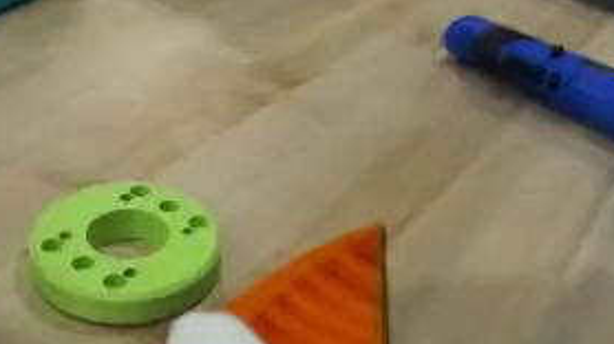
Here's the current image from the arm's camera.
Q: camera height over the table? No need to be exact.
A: 28 centimetres
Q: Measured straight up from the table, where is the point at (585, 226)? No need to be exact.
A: 0 centimetres
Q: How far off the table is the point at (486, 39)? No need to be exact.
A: 3 centimetres
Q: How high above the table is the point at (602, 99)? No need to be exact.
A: 3 centimetres
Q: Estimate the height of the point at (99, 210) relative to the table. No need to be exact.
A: 2 centimetres
